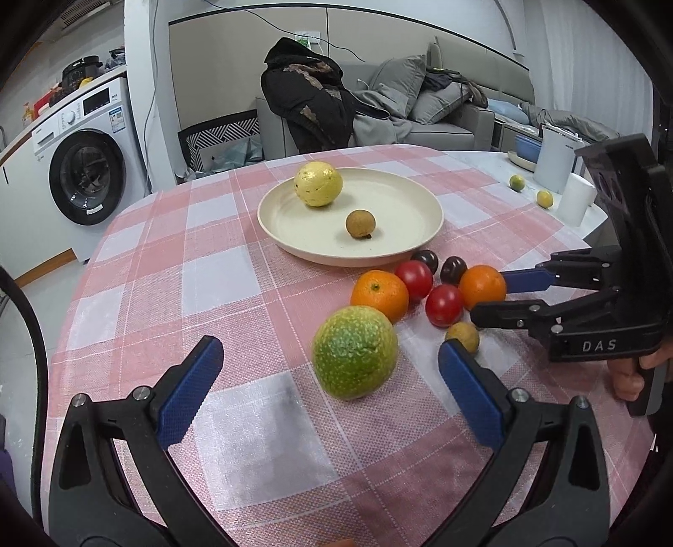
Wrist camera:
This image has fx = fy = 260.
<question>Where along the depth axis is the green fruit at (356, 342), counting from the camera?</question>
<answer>0.124 meters or so.</answer>
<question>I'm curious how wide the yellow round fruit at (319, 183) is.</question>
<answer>Around 0.053 meters across.</answer>
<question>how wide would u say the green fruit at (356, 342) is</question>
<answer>Probably around 0.045 meters.</answer>
